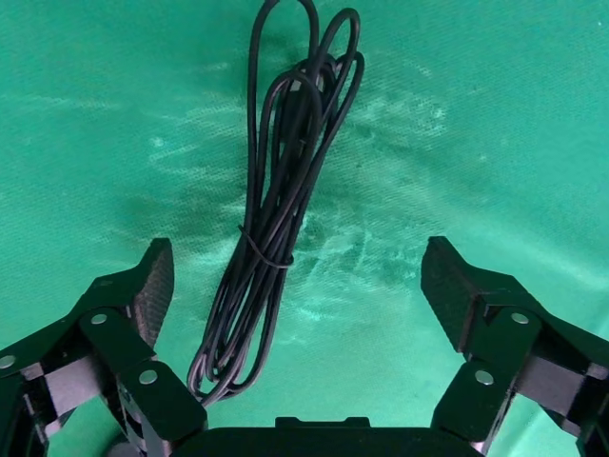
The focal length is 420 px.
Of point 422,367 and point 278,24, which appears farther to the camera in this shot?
point 422,367

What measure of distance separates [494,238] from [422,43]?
0.09 metres

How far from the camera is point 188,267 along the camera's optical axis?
171 mm

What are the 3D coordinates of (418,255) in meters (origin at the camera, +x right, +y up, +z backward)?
(0.051, -0.012, -0.193)

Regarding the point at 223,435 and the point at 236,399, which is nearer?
the point at 223,435

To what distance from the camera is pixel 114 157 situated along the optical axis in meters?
0.15

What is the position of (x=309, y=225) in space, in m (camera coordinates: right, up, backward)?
(0.002, 0.001, -0.177)

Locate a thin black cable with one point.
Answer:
[272,220]

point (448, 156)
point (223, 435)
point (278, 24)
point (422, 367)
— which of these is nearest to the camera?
point (223, 435)

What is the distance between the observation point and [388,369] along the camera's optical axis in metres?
0.21

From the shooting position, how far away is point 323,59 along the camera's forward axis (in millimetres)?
147

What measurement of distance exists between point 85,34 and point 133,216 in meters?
0.07

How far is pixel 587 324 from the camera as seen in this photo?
230 mm

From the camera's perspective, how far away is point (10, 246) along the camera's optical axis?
0.500ft

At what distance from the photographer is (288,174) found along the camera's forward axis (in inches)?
6.12

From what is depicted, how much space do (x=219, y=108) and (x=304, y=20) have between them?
44mm

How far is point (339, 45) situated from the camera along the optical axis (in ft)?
0.51
